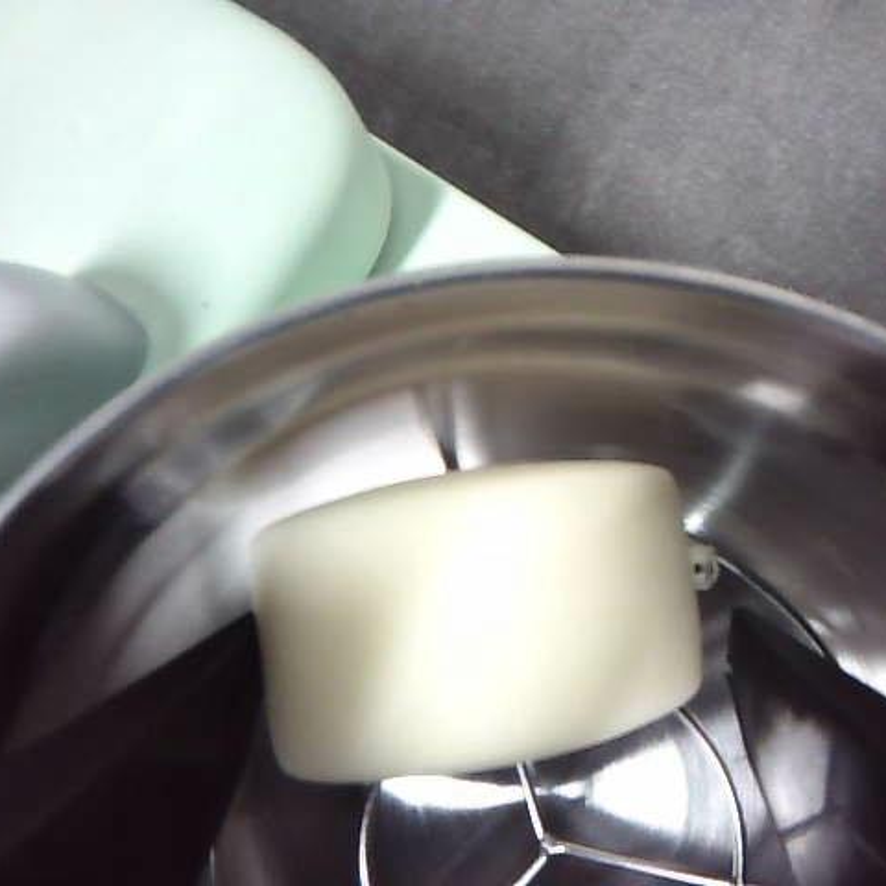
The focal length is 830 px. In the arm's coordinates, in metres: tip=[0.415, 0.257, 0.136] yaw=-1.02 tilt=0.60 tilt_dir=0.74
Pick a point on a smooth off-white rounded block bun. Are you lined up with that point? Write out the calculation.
Smooth off-white rounded block bun: at (491, 617)
Spot straight below the gripper: (503, 639)
Gap right in the picture ≈ 0.002 m
Gap up in the picture ≈ 0.003 m
Picture right, in the arm's axes = (cos(yaw), sin(yaw)) = (cos(-1.02), sin(-1.02)) = (0.523, -0.852)
Picture up, in the arm's axes = (-sin(yaw), cos(yaw)) = (0.852, 0.523)
Move = gap right * picture right + gap up * picture up = 0.002 * (0.523, -0.852) + 0.003 * (0.852, 0.523) = (0.004, 0.000) m
Target = tip + move = (0.415, 0.257) + (0.004, 0.000) = (0.419, 0.257) m
Distance to move = sqrt(0.004^2 + 0.000^2) = 0.004 m
Lined up (within 0.02 m)? 0.004 < 0.02, so yes
